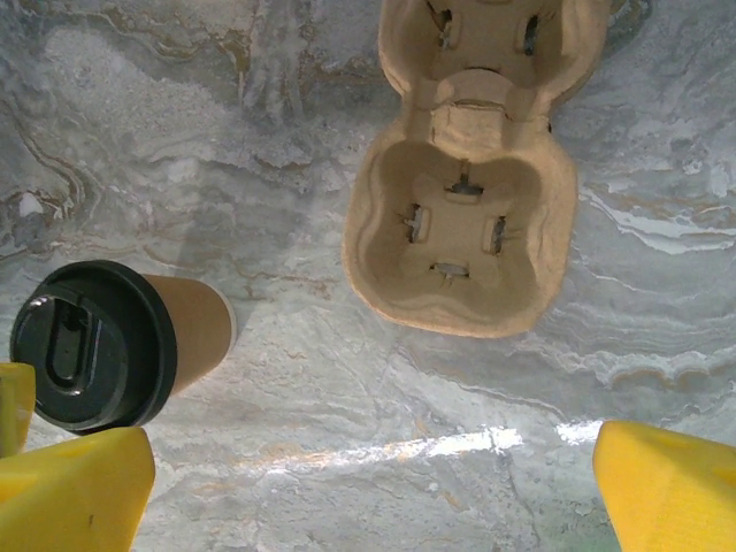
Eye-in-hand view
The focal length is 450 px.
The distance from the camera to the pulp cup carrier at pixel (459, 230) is 25 centimetres.
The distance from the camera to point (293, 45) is 29 centimetres.
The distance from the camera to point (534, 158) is 21 centimetres.
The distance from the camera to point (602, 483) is 9 centimetres.
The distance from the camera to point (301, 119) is 29 centimetres.
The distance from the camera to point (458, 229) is 25 centimetres.
